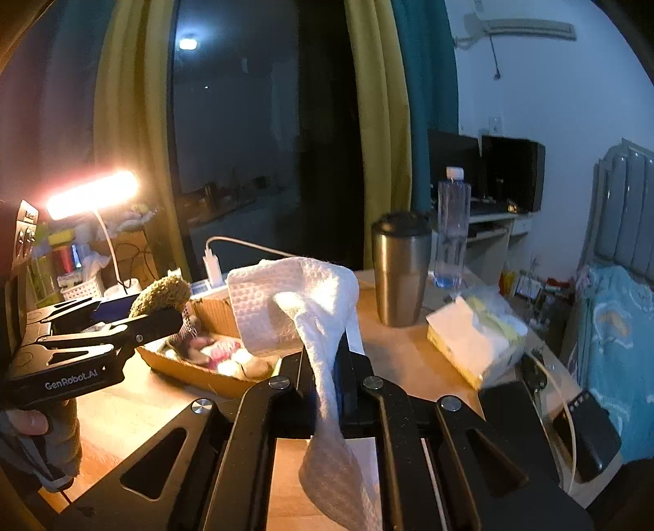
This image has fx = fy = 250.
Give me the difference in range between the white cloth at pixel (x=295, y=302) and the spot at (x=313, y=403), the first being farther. 48 mm, approximately.
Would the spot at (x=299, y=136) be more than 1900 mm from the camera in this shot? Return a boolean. false
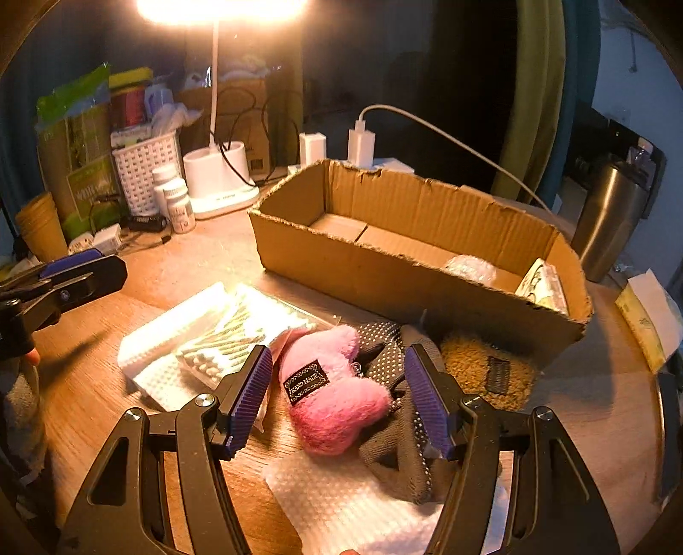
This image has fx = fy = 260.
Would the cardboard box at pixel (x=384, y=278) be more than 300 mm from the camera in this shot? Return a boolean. false
